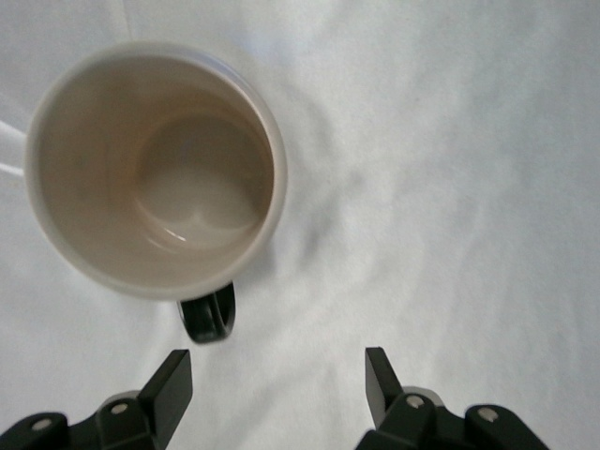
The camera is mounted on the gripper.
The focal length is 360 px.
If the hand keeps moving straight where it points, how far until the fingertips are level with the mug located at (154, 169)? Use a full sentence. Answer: The fingertips would come level with the mug located at (154, 169) after a forward move of 0.059 m.
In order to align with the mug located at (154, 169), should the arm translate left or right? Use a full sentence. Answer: In the photo, the mug located at (154, 169) is found to the left of the gripper.
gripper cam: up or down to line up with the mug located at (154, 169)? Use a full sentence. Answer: In the gripper's camera frame, the direction toward the mug located at (154, 169) is up.
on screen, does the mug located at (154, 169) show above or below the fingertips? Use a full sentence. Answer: The mug located at (154, 169) appears above the fingertips in the picture.
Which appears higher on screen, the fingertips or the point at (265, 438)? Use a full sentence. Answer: In the image, the fingertips appear higher than the point at (265, 438).
